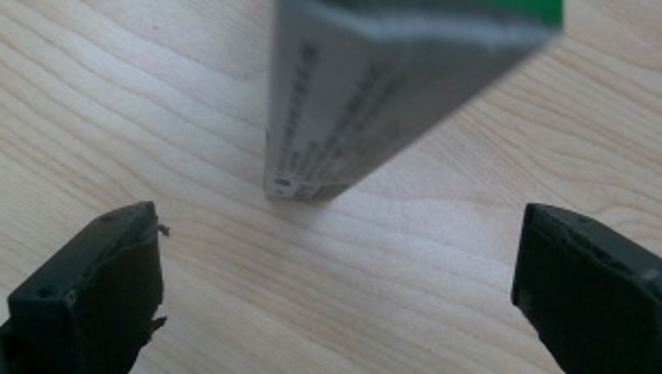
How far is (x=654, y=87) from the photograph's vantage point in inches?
8.41

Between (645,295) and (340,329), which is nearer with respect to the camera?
(645,295)

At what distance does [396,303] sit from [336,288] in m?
0.024

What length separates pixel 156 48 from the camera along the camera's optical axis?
17.9 cm

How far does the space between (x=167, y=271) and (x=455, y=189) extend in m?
0.116

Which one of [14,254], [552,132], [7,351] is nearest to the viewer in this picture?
[7,351]

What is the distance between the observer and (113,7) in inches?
7.01

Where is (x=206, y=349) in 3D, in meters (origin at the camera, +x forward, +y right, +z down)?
(0.168, -0.046, 0.060)

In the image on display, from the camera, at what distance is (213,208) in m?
0.175

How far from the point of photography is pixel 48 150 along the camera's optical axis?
0.167 meters

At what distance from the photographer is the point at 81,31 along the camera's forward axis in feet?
0.573

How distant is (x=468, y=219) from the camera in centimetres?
19.1

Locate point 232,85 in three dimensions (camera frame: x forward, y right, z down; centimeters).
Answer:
(18.2, -3.8, -3.9)

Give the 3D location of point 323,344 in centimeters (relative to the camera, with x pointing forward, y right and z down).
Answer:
(17.5, -0.3, 5.9)

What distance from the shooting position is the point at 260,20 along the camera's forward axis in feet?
0.615

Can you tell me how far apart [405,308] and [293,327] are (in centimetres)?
4.4

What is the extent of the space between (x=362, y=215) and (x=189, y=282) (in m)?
0.070

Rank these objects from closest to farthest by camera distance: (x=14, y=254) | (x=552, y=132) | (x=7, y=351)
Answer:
(x=7, y=351), (x=14, y=254), (x=552, y=132)

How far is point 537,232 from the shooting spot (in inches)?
3.63

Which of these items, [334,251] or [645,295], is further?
[334,251]

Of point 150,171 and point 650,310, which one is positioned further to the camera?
point 150,171

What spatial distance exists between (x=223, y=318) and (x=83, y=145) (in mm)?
83
